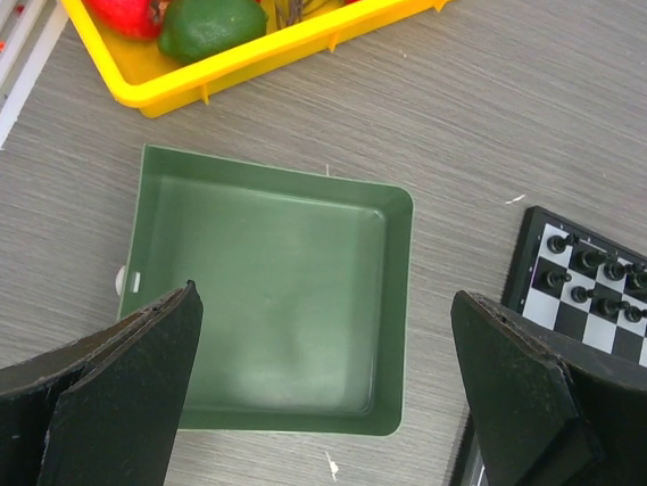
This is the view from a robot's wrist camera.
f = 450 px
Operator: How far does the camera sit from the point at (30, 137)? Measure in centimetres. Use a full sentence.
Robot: The point at (30, 137) appears at a camera distance of 34.9cm.
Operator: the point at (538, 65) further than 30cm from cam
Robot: yes
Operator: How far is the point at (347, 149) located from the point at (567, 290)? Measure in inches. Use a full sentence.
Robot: The Euclidean distance from the point at (347, 149) to the point at (567, 290) measures 9.3in.
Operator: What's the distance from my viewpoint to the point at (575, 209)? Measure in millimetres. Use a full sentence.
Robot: From the lens, the point at (575, 209) is about 433mm away.
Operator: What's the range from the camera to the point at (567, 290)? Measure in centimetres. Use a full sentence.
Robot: The camera sees the point at (567, 290) at a depth of 39.6cm.
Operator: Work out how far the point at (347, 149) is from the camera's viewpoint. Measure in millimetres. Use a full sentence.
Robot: The z-distance from the camera to the point at (347, 149) is 397mm.
